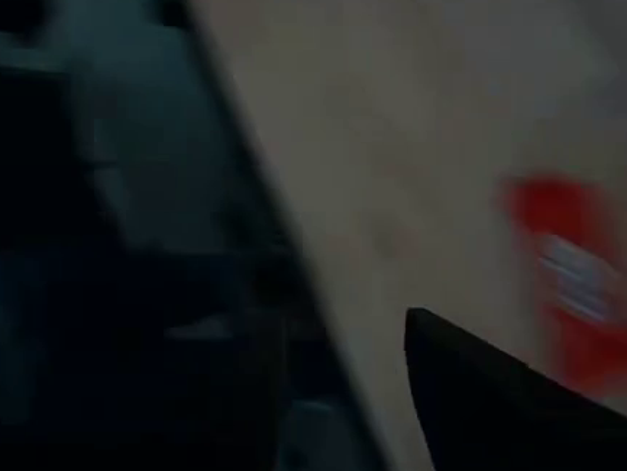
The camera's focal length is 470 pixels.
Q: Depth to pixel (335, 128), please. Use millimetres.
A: 279 millimetres
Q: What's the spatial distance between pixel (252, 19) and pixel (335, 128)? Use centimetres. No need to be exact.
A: 10 centimetres
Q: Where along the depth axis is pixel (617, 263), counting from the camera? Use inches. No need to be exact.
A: 8 inches
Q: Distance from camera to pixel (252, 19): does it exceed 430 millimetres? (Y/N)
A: N
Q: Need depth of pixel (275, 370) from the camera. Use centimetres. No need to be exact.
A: 8 centimetres
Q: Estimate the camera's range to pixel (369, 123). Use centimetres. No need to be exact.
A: 26 centimetres
